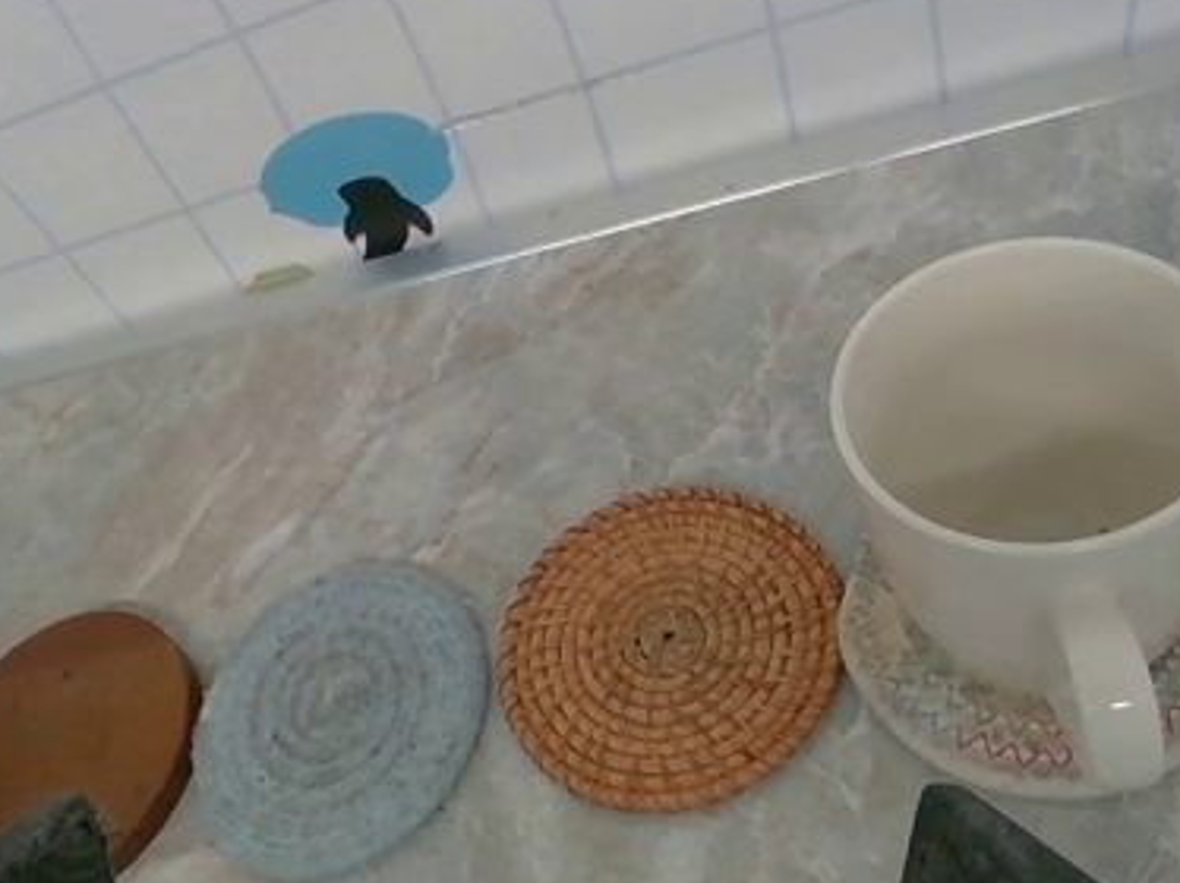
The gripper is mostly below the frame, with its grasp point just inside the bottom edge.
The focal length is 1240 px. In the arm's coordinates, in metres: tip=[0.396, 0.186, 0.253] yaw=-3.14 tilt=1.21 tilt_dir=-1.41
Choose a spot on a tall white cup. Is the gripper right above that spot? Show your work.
Tall white cup: pixel (1036, 455)
Where the gripper would land: below the image
Gap right in the image ≈ 0.068 m
Gap up in the image ≈ 0.170 m
Image right, in the arm's axes = (cos(yaw), sin(yaw)) = (cos(-3.14), sin(-3.14)) = (-1.000, -0.002)
Image up, in the arm's axes = (-sin(yaw), cos(yaw)) = (0.002, -1.000)
Move = gap right · image right + gap up · image up = 0.068 · (-1.000, -0.002) + 0.170 · (0.002, -1.000) = (-0.068, -0.170) m
Goal = tip + move = (0.396, 0.186) + (-0.068, -0.170) = (0.328, 0.016) m
Distance to move = √((-0.068)² + (-0.170)²) = 0.183 m
Lined up (within 0.02 m)? 0.183 ≥ 0.02, so no
